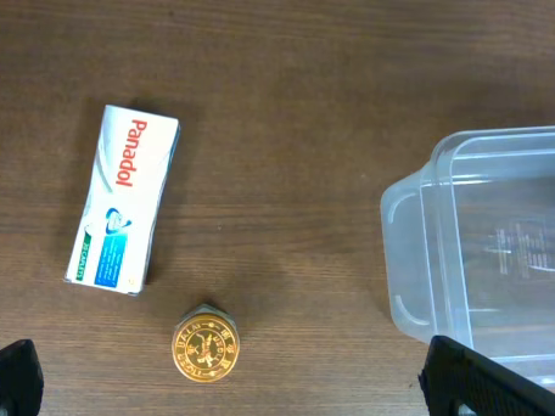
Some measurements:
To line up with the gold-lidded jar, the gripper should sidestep left.
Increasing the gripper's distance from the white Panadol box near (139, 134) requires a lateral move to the right.
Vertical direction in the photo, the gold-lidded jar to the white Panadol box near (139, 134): up.
